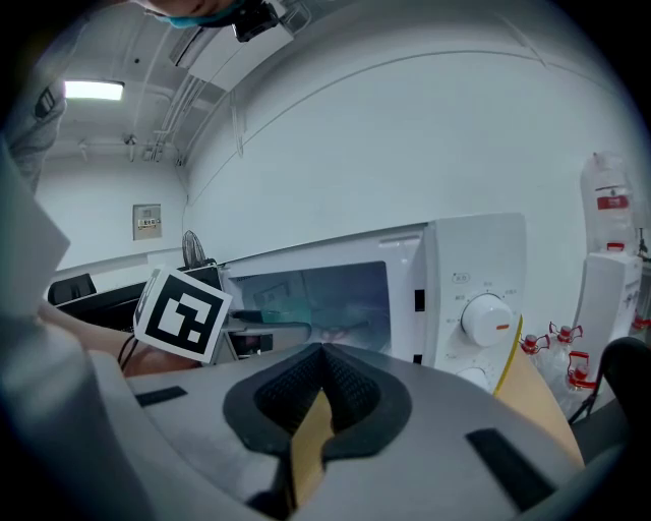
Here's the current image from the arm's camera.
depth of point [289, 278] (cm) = 46
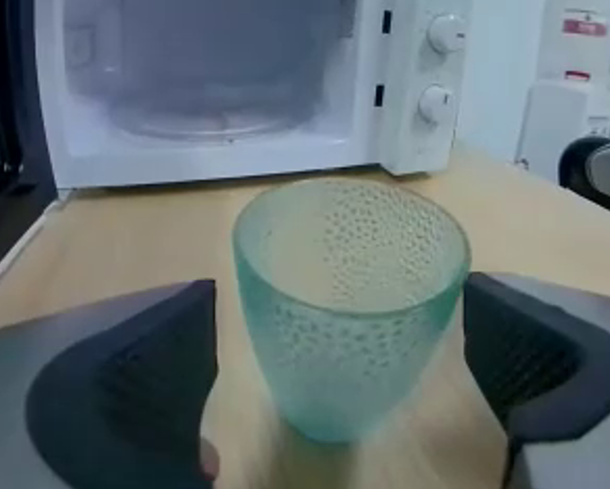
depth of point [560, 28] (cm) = 82
